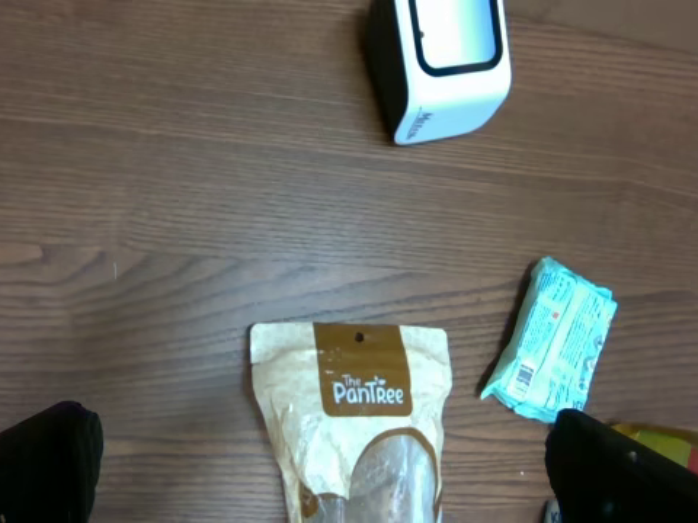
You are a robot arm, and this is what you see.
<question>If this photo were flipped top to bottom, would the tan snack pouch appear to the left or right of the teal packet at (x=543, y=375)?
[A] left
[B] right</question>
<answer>A</answer>
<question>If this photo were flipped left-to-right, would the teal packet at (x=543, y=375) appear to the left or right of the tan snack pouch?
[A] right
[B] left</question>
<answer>B</answer>
